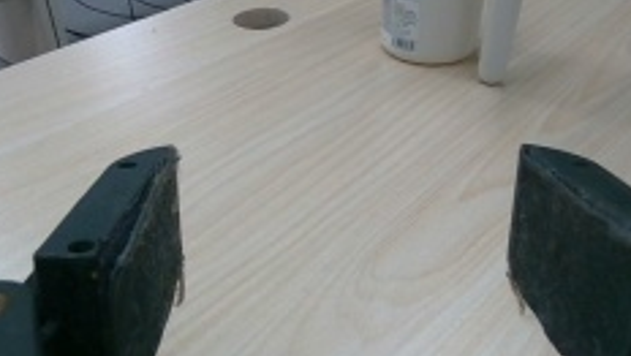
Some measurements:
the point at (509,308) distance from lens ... 0.245 m
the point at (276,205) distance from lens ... 0.298 m
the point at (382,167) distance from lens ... 0.323 m
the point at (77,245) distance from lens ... 0.071 m
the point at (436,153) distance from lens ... 0.334 m
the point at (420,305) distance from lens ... 0.246 m
